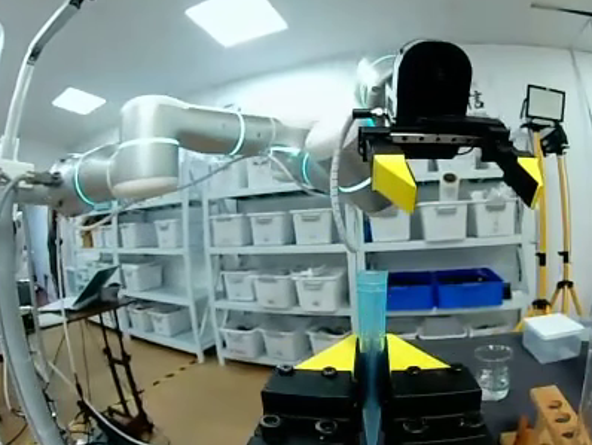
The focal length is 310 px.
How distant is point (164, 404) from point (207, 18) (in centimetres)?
264.8

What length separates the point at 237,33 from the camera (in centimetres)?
217.2

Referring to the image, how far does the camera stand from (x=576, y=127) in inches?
67.85

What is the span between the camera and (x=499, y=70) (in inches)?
79.10

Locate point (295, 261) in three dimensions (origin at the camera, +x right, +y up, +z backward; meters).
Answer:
(-0.010, -0.320, -2.620)

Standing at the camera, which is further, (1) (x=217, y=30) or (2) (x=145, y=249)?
(2) (x=145, y=249)

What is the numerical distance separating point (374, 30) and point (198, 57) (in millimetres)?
1605

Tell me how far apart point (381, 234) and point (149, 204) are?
7.144ft

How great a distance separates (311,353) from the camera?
2229 mm

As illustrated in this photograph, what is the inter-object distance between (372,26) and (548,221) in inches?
82.32

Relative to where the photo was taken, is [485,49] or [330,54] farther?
[330,54]

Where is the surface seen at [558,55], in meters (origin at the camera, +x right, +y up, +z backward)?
(2.208, 1.547, -1.755)

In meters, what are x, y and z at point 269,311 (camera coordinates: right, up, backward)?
(-0.202, -0.625, -2.172)

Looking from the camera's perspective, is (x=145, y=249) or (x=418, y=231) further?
(x=145, y=249)

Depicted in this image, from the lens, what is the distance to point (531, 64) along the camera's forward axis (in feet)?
6.161

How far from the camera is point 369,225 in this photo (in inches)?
78.87

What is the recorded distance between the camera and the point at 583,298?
1662mm

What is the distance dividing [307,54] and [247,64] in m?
0.602

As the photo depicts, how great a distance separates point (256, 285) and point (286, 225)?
18.43 inches

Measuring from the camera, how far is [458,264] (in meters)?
2.166

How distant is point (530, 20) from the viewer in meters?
1.545
